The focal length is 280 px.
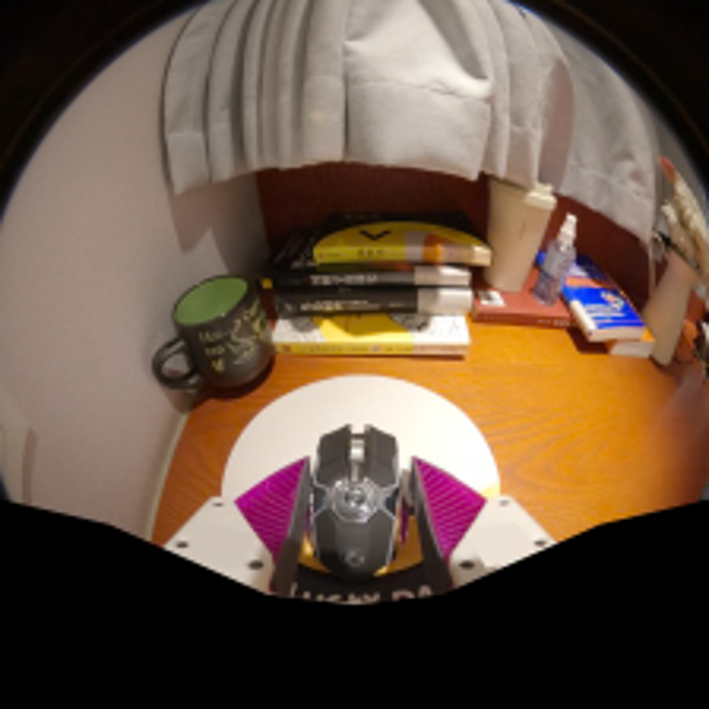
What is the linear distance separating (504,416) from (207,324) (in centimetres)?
28.2

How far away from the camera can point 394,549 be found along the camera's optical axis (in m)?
0.15

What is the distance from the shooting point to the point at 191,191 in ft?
0.73

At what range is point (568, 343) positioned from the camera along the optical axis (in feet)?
0.98

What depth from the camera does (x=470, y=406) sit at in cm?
24.8

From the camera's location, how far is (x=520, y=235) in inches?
10.75

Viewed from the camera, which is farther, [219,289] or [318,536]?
[219,289]

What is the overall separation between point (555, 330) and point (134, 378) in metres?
0.50

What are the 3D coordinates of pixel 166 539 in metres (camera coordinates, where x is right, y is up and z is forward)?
(-0.170, -0.168, 0.156)

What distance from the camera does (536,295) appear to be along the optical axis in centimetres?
32.5

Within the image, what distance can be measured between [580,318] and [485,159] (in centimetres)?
24.9

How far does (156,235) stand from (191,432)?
0.20 m

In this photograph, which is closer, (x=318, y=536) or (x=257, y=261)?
(x=318, y=536)

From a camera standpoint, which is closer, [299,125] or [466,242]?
[299,125]

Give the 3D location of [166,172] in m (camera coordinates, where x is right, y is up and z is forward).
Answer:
(-0.183, 0.175, 0.172)

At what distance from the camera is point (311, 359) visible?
0.30 meters

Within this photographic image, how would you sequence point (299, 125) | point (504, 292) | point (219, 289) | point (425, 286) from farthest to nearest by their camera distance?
point (504, 292) > point (425, 286) > point (219, 289) > point (299, 125)

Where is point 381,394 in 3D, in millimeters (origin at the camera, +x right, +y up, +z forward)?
(25, -38, 261)

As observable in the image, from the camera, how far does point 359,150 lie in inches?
6.22

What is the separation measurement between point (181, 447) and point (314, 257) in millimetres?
256

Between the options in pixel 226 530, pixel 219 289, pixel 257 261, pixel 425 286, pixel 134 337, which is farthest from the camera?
pixel 257 261

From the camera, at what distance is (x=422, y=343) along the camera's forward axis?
283 mm

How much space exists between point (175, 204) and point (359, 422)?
11.19 inches
